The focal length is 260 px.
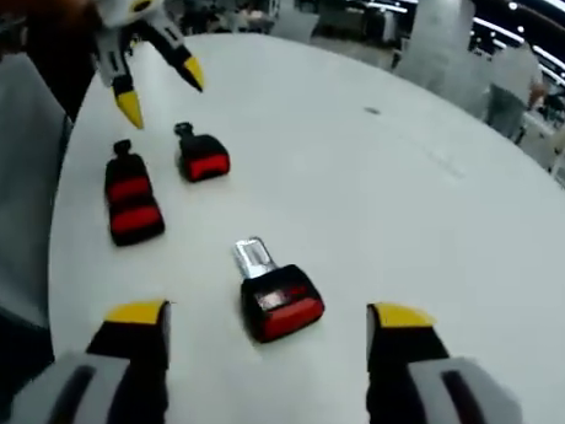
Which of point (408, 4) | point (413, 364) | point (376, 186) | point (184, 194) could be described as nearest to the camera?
point (413, 364)

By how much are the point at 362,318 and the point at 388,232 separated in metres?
0.11

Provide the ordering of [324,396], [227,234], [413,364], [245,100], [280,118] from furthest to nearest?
[245,100] → [280,118] → [227,234] → [324,396] → [413,364]

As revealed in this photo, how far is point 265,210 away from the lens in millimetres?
268

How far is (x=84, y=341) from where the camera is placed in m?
0.14

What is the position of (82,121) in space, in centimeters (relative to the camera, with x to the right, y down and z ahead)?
(-39.6, -17.7, 38.3)

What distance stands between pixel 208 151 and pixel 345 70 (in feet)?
2.75

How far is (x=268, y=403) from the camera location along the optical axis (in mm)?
137

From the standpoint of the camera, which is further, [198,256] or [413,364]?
[198,256]

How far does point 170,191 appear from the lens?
0.27 meters

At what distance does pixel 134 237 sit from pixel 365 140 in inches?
15.02

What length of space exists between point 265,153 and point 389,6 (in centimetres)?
522.6

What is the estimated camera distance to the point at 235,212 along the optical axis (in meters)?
0.26

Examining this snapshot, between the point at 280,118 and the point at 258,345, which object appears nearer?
the point at 258,345

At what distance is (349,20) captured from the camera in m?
3.97

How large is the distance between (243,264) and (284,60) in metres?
0.90

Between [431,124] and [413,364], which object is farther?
[431,124]

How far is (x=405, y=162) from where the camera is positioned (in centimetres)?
38.8

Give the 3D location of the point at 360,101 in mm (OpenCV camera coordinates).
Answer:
(201, -272, 591)

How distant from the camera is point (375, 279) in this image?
221 mm

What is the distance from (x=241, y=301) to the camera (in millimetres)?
189

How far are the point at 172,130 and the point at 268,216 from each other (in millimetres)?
234

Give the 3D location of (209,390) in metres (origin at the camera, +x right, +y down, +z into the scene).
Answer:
(-0.044, 0.119, 0.137)
